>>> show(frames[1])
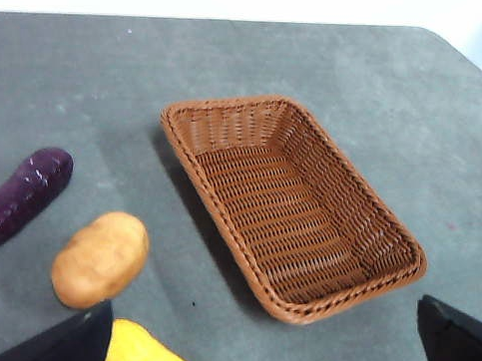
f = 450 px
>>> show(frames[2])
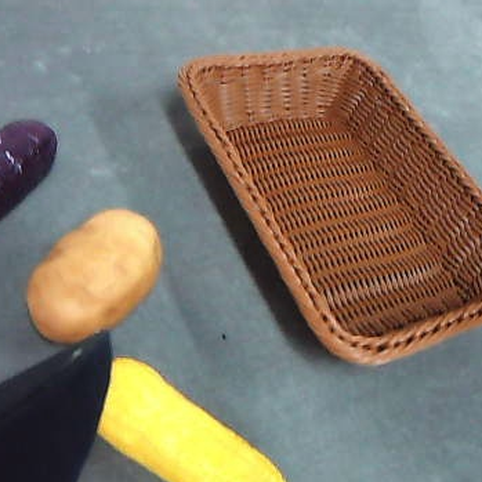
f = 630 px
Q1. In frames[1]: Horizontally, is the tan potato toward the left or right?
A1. Left

